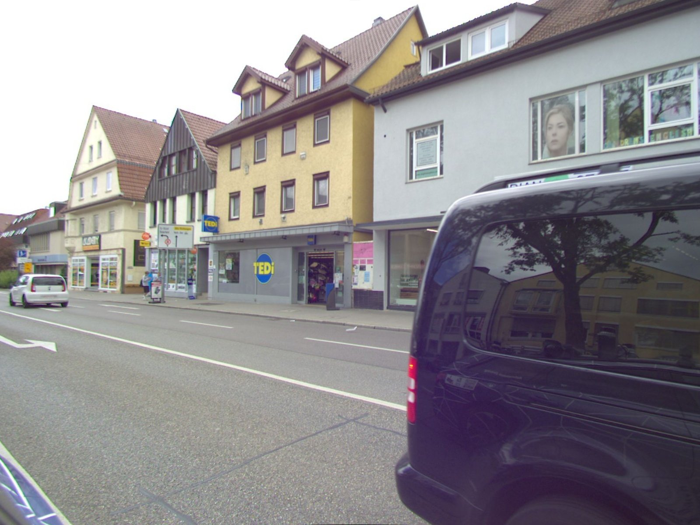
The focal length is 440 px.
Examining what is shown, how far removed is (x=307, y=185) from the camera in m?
19.7

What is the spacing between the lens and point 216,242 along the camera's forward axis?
23.7m

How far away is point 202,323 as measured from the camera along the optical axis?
13460 mm

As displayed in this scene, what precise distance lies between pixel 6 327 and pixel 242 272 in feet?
37.1

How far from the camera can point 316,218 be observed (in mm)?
19145

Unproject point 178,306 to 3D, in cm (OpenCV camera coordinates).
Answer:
(-864, 216, 2212)

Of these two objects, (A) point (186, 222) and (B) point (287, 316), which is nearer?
(B) point (287, 316)

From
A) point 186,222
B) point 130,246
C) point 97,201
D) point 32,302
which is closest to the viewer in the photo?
point 32,302

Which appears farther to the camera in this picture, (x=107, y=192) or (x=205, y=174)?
(x=107, y=192)

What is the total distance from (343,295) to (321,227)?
9.50 ft

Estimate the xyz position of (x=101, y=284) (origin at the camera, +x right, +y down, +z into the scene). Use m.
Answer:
(-20.34, 1.76, 36.00)

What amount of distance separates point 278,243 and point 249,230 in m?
2.67

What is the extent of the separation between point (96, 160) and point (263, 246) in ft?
80.4

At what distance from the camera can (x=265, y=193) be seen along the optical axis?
21789mm

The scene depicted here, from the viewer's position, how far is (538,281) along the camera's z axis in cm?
161

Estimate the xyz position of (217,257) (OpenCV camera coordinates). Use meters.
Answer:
(-7.37, -0.30, 24.43)

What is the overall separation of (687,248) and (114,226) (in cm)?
3833

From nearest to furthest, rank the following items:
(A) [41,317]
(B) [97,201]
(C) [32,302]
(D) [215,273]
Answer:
(A) [41,317] < (C) [32,302] < (D) [215,273] < (B) [97,201]

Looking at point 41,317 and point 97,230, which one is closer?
point 41,317

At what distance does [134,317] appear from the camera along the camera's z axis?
1516 centimetres

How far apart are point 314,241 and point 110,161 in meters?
25.1

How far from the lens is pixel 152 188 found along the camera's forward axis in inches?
1181

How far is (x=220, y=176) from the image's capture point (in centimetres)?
2472
